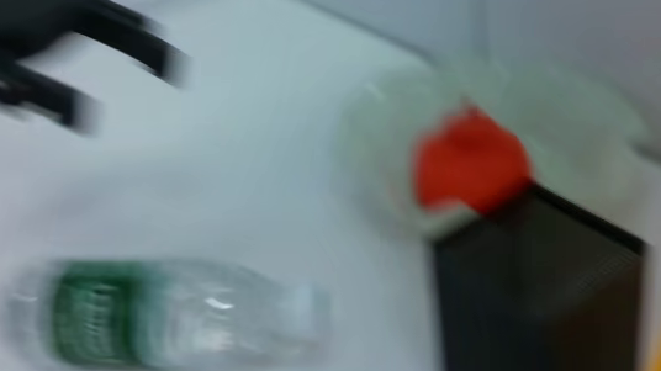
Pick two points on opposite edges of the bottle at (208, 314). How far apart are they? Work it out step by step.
Actual size ≈ 21.1 cm
Edge pixels: (4, 314), (329, 314)
Size in the image = 329 − 4 = 325 px
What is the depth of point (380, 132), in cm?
57.5
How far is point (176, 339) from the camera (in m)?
0.409
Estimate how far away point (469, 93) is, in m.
0.612
